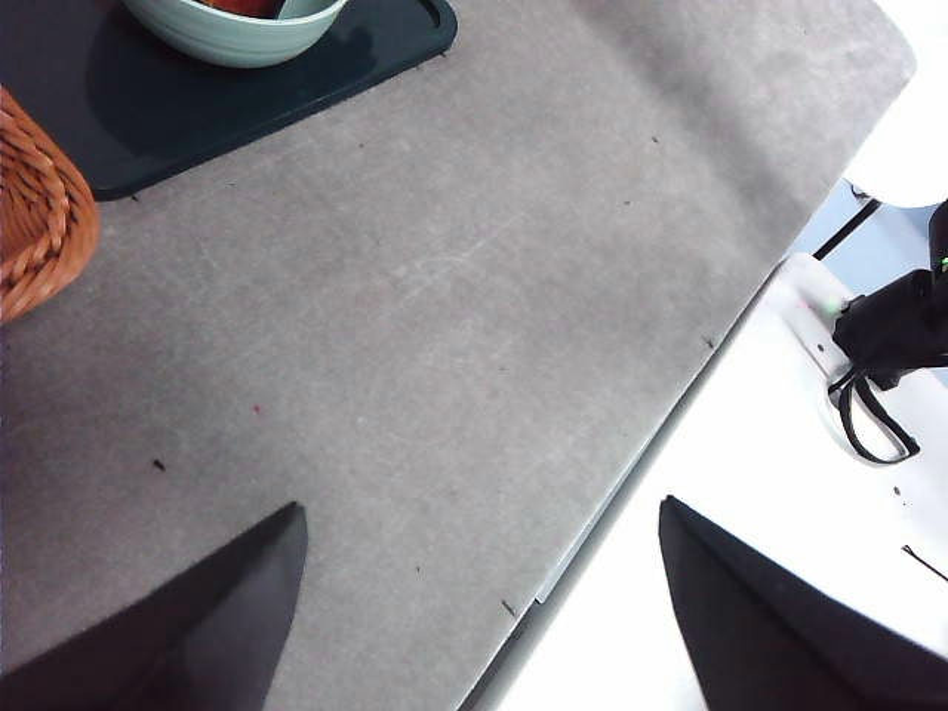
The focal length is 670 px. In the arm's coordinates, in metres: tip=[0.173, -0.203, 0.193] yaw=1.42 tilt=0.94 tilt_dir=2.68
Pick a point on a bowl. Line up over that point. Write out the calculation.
Bowl: at (222, 37)
Where the gripper would land: (317, 638)
Error right in the picture ≈ -0.082 m
Error up in the picture ≈ 0.237 m
Picture right, in the arm's axes = (cos(yaw), sin(yaw)) = (cos(1.42), sin(1.42)) = (0.150, 0.989)
Picture up, in the arm's axes = (-sin(yaw), cos(yaw)) = (-0.989, 0.150)
Move = error right × picture right + error up × picture up = -0.082 × (0.150, 0.989) + 0.237 × (-0.989, 0.150) = (-0.247, -0.046) m
Target = tip + move = (0.173, -0.203) + (-0.247, -0.046) = (-0.074, -0.249) m
Length of the move = √((-0.247)² + (-0.046)²) = 0.251 m
Lined up to begin with (within 0.02 m)? 0.251 ≥ 0.02, so no
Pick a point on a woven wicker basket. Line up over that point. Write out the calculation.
Woven wicker basket: at (48, 206)
Where the gripper would land: (317, 638)
Error right in the picture ≈ -0.116 m
Error up in the picture ≈ 0.120 m
Picture right, in the arm's axes = (cos(yaw), sin(yaw)) = (cos(1.42), sin(1.42)) = (0.150, 0.989)
Picture up, in the arm's axes = (-sin(yaw), cos(yaw)) = (-0.989, 0.150)
Move = error right × picture right + error up × picture up = -0.116 × (0.150, 0.989) + 0.120 × (-0.989, 0.150) = (-0.136, -0.097) m
Target = tip + move = (0.173, -0.203) + (-0.136, -0.097) = (0.037, -0.300) m
Length of the move = √((-0.136)² + (-0.097)²) = 0.167 m
Lined up to begin with (within 0.02 m)? 0.167 ≥ 0.02, so no
